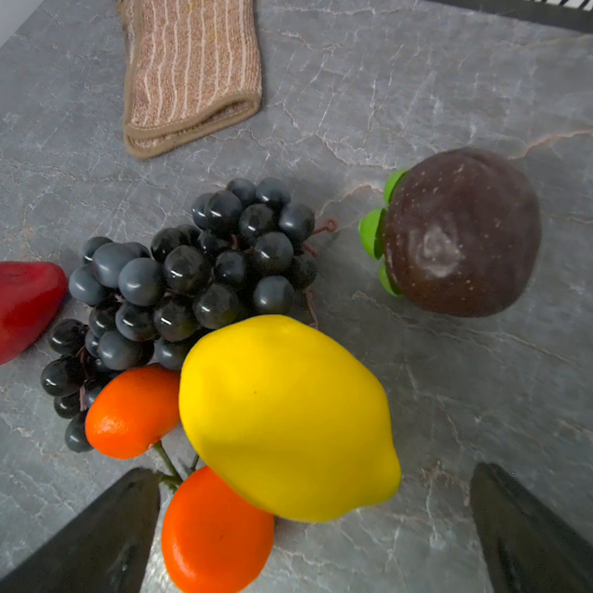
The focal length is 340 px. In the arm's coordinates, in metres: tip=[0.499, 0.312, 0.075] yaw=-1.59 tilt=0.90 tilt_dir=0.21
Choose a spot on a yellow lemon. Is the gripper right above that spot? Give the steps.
Yellow lemon: pixel (286, 418)
Spot straight below the gripper: (315, 479)
Offset right in the image ~ -0.007 m
Offset up in the image ~ 0.016 m
Image right, in the arm's axes = (cos(yaw), sin(yaw)) = (cos(-1.59), sin(-1.59)) = (-0.019, -1.000)
Image up, in the arm's axes = (-sin(yaw), cos(yaw)) = (1.000, -0.019)
Move = offset right * image right + offset up * image up = -0.007 * (-0.019, -1.000) + 0.016 * (1.000, -0.019) = (0.016, 0.007) m
New position = tip + move = (0.499, 0.312) + (0.016, 0.007) = (0.515, 0.319) m
Length of the move = sqrt(0.016**2 + 0.007**2) = 0.017 m
Lined up (within 0.02 m)? 0.017 < 0.02, so yes
